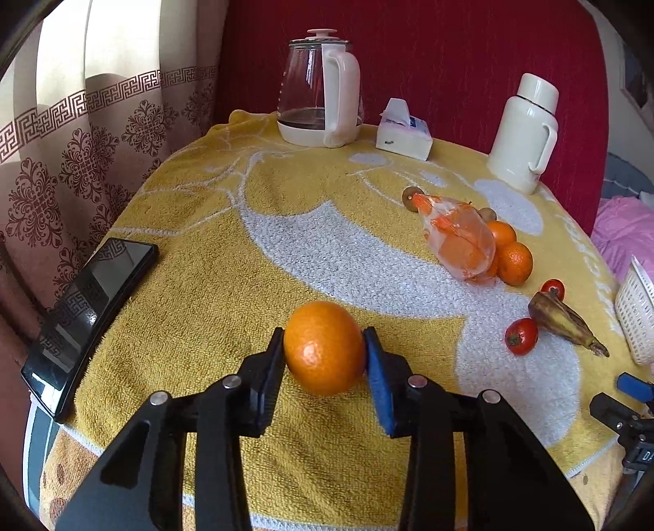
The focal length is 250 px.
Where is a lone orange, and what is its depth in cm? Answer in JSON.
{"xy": [325, 347], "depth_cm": 9.5}
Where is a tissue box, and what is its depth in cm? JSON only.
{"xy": [403, 137], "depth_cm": 35.2}
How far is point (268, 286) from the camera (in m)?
0.171
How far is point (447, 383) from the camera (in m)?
0.127
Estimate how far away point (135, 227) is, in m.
0.199
